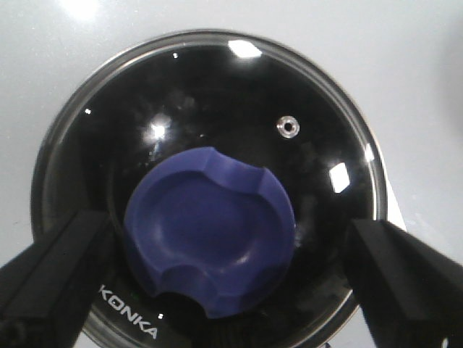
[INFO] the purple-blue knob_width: 6cm
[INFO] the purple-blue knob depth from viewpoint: 12cm
